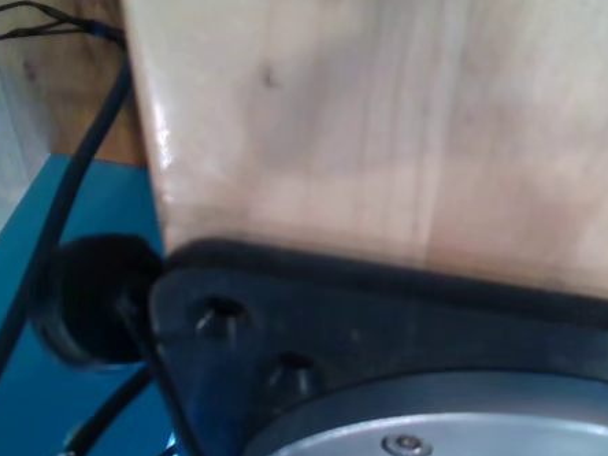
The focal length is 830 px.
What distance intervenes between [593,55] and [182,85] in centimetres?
5.4

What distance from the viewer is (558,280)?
128 millimetres

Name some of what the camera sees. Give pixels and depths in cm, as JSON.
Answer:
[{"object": "black mounting plate", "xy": [467, 325], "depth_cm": 13.2}, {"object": "pale wooden tabletop", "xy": [467, 114], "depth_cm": 11.1}]

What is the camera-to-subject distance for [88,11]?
1.092 metres

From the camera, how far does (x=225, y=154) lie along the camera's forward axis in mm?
124

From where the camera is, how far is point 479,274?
0.131 metres

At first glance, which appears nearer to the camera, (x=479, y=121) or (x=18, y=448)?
(x=479, y=121)

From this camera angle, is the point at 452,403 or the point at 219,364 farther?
the point at 219,364

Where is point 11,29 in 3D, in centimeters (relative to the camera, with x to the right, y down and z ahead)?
(-38.3, -26.0, 114.5)

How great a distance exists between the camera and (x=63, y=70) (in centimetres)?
117.1

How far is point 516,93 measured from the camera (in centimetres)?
10.7

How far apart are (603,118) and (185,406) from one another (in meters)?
0.098

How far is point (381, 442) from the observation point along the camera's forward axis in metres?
0.140

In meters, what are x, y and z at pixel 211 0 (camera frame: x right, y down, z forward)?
(-0.011, -0.028, 0.107)

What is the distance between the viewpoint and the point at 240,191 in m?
0.129

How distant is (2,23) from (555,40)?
1.149 metres

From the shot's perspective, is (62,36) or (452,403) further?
(62,36)
